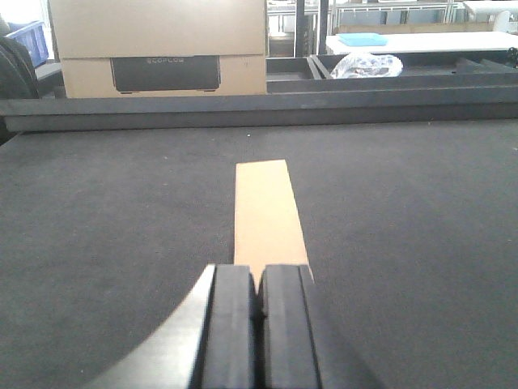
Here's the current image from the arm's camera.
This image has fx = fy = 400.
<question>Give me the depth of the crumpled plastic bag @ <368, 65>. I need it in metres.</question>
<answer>Roughly 1.60 metres.</answer>
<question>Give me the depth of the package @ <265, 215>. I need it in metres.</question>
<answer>Roughly 0.34 metres.</answer>
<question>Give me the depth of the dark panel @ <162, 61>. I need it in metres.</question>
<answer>Roughly 0.90 metres.</answer>
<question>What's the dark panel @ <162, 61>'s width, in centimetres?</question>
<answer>About 7 centimetres across.</answer>
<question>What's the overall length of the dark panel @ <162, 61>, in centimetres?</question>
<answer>It measures roughly 24 centimetres.</answer>
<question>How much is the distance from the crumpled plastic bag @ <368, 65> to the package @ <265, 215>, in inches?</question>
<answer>Close to 56 inches.</answer>
